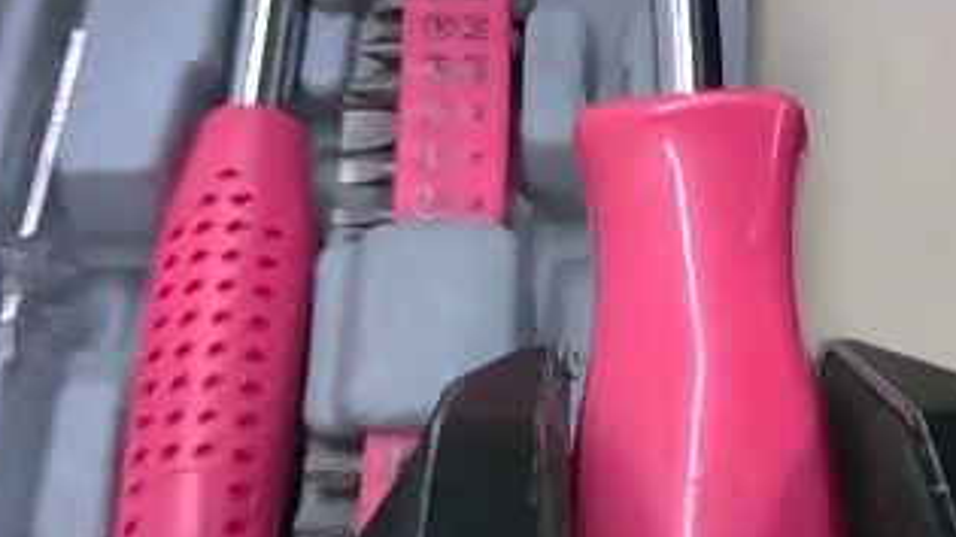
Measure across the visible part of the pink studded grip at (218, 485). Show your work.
True size ≈ 2.0 cm
Endpoints: (122, 469), (283, 497)
Size in the image = √((283 - 122)² + (497 - 469)²) = 163 px
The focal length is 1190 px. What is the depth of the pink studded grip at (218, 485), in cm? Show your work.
Depth = focal length × true size / size in the image = 1190 × 2.0 / 163 = 14.6 cm
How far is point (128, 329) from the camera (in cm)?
16.6
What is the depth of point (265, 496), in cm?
15.3
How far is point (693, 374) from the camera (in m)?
0.086
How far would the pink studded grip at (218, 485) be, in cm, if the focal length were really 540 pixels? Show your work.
Depth = focal length × true size / size in the image = 540 × 2.0 / 163 = 6.6 cm
